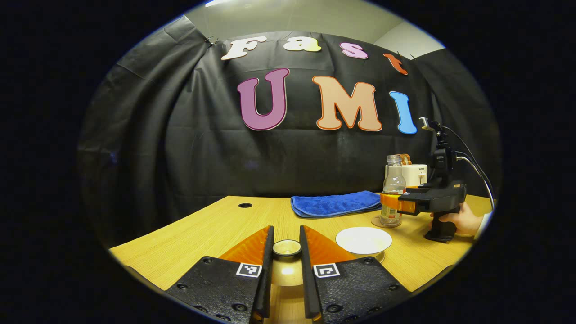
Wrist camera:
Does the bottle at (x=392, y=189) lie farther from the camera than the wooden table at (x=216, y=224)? No
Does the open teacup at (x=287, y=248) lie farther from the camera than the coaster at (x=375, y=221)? No
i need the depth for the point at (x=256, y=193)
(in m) 0.651 m, roughly.
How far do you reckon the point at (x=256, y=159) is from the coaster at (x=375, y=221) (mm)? That's roughly 537 mm.
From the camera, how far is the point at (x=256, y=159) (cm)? It's about 63.8 cm away.
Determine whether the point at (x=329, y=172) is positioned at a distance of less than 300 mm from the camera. No
